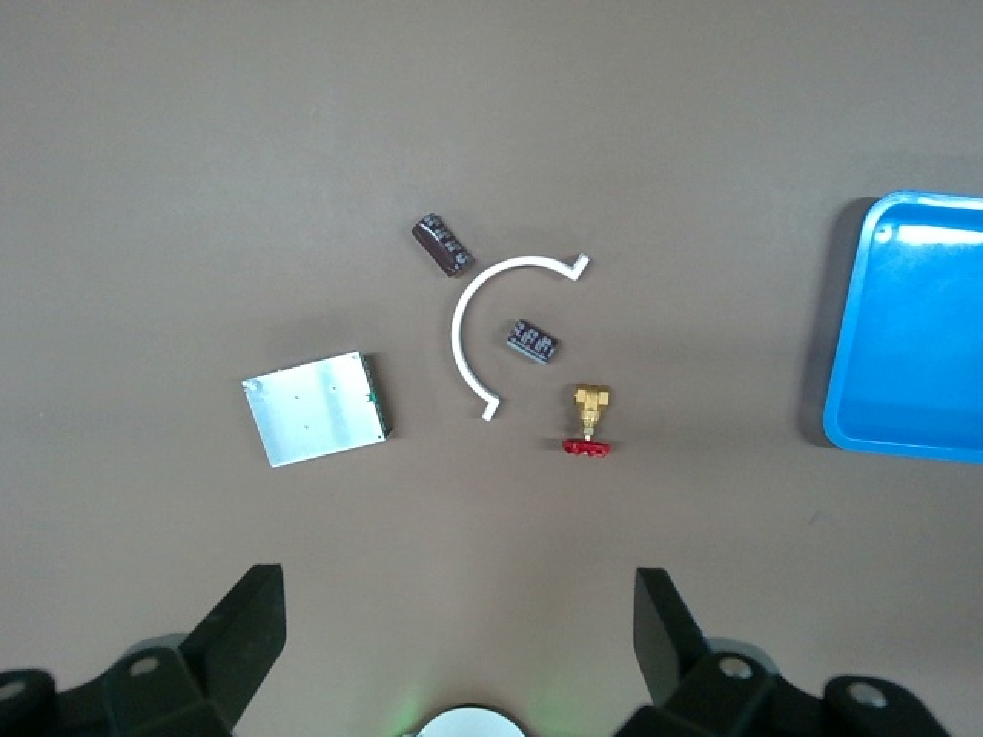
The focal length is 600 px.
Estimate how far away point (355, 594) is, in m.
0.70
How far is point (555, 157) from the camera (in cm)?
60.3
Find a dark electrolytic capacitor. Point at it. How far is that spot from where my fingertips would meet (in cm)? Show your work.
Where the fingertips would meet: pixel (459, 600), depth ~ 16.4 cm
Dark electrolytic capacitor: pixel (435, 237), depth ~ 59.4 cm
Forward = object depth - fingertip depth = 59.4 - 16.4 = 43.0 cm
Right of the fingertips ~ -5.1 cm
Down from the fingertips ~ -20.0 cm
Total distance = sqrt(forward**2 + right**2 + down**2) = sqrt(43.0**2 + (-5.1)**2 + (-20.0)**2) = 47.7 cm
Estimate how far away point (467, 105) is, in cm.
59.6
